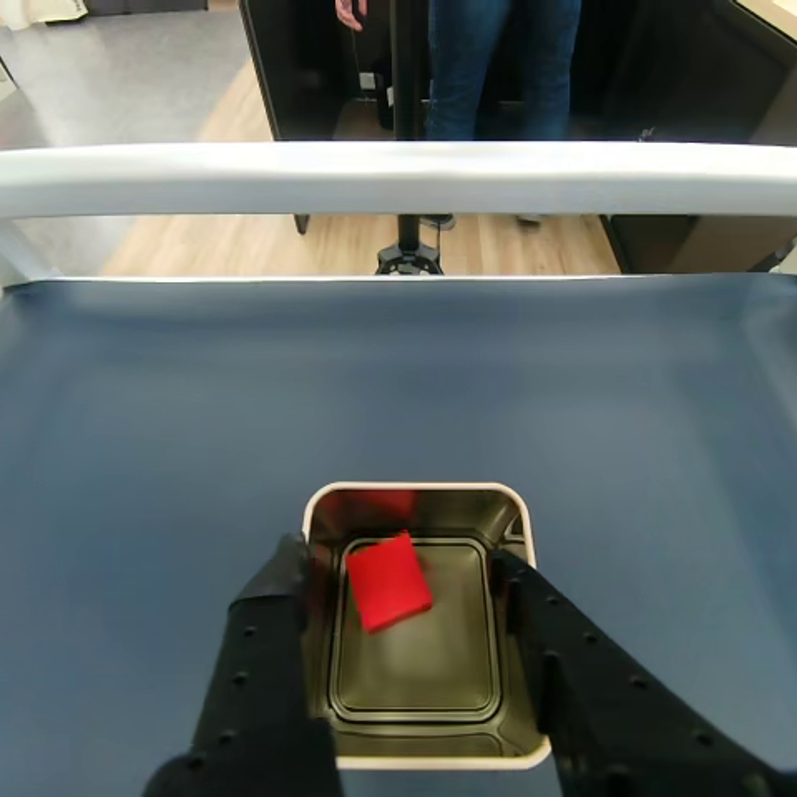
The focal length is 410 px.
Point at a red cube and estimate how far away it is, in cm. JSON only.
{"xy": [389, 583], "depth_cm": 18.5}
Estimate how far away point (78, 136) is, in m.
1.80
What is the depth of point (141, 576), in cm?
21.7
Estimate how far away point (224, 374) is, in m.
0.28
